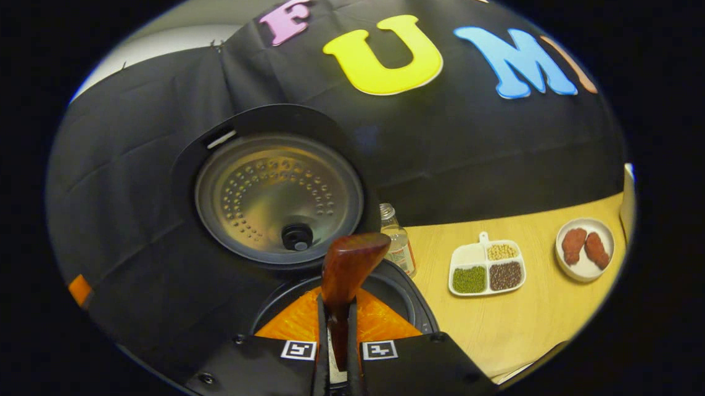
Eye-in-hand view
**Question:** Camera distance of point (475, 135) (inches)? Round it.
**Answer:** Somewhere near 19in.

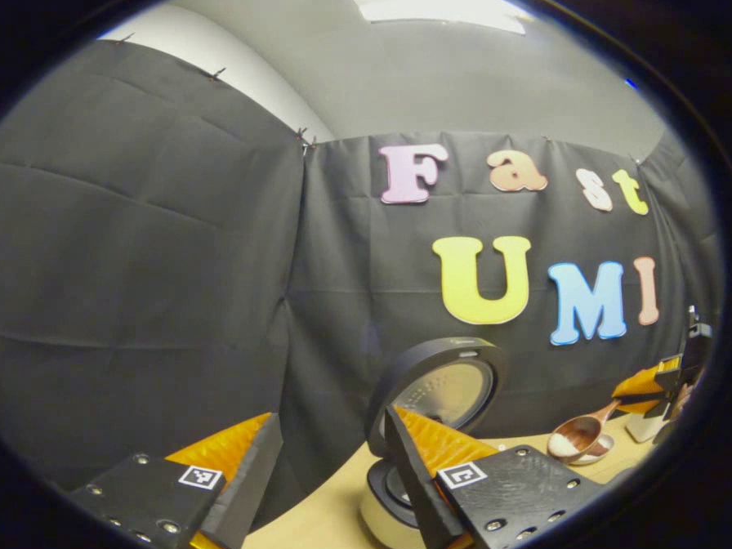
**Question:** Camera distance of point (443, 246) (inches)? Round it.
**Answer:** Somewhere near 36in.

